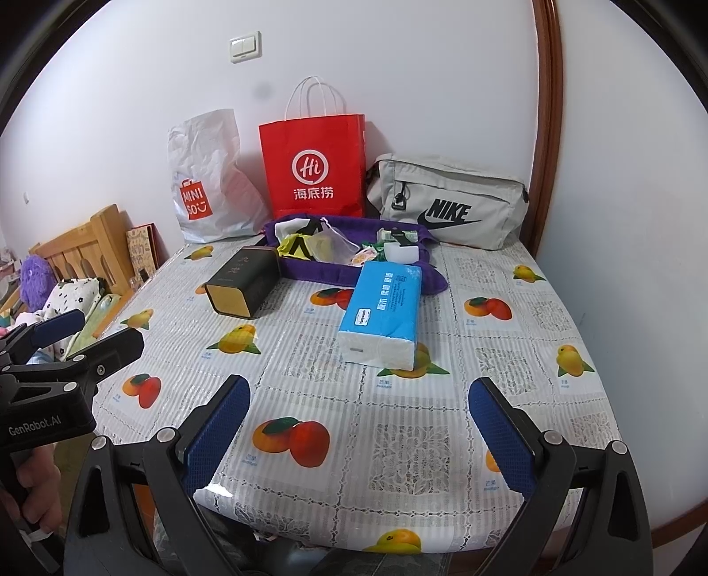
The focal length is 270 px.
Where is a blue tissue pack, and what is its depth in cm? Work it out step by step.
Position in the image: (379, 322)
Edge pixels: (346, 310), (417, 319)
Size in the image = sqrt((417 - 346)**2 + (319 - 310)**2) = 72 px
True size ~ 8.6 cm
Distance = focal length * true size / size in the image = 270 * 8.6 / 72 = 32.2 cm
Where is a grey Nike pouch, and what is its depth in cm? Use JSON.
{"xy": [465, 204], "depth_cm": 52.7}
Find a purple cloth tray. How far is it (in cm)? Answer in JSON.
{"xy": [359, 231], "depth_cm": 60.9}
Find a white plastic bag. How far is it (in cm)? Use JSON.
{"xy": [217, 203], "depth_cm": 53.5}
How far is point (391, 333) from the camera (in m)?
0.299
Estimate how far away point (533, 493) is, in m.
0.045
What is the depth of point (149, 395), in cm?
27.9
